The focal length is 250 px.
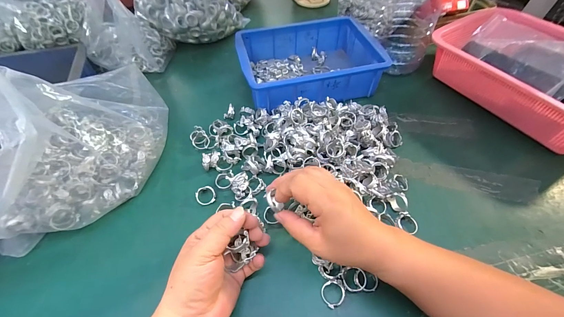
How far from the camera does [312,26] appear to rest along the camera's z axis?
50.2cm

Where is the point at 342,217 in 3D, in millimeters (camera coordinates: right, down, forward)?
(53, 51, 220)

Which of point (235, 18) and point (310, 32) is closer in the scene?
point (310, 32)

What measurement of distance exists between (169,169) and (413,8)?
22.46 inches

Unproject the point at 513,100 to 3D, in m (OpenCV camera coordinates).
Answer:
(0.352, -0.089, 0.385)

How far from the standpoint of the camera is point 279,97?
419mm

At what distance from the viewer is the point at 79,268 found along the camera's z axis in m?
0.29

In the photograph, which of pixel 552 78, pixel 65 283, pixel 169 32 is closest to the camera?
pixel 65 283

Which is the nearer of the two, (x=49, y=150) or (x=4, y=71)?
(x=4, y=71)

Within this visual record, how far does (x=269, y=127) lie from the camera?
0.40 m

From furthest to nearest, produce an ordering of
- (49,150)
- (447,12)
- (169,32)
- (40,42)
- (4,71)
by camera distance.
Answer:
1. (169,32)
2. (447,12)
3. (40,42)
4. (49,150)
5. (4,71)

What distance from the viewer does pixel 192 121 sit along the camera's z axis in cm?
43.6

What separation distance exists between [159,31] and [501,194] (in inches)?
26.71

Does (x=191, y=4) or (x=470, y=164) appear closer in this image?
(x=470, y=164)

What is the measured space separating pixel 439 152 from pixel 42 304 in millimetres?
544

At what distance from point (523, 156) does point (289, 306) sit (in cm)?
40.9

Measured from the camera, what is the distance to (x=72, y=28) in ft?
1.47

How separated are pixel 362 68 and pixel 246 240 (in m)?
0.32

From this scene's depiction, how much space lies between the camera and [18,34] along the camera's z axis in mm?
446

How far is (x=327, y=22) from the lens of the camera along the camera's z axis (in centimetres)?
50.7

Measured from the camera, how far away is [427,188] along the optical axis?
36.1 centimetres

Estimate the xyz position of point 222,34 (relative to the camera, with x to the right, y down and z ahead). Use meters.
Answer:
(-0.136, -0.281, 0.575)

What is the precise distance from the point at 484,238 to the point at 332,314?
0.695 feet
